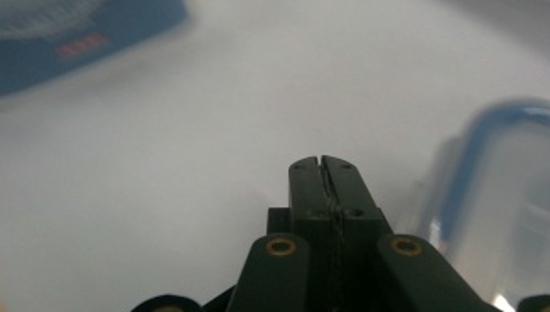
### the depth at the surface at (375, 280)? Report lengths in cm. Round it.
Roughly 7 cm.

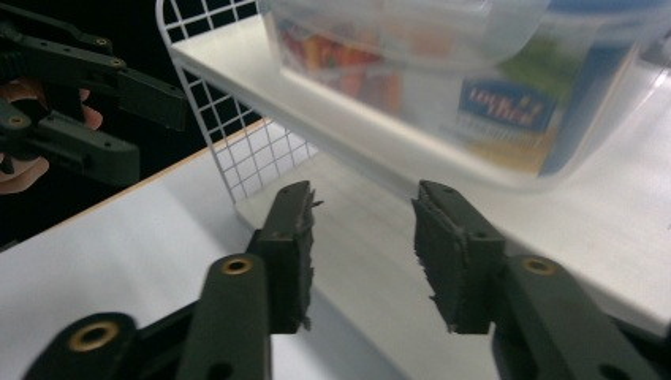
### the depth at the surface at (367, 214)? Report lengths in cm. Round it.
Roughly 38 cm.

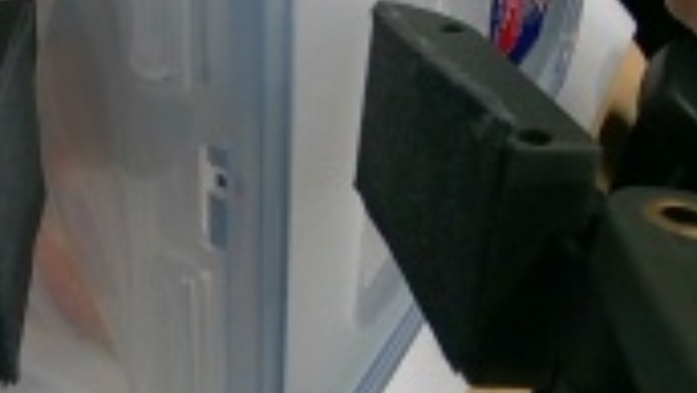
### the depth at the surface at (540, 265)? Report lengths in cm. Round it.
Roughly 9 cm.

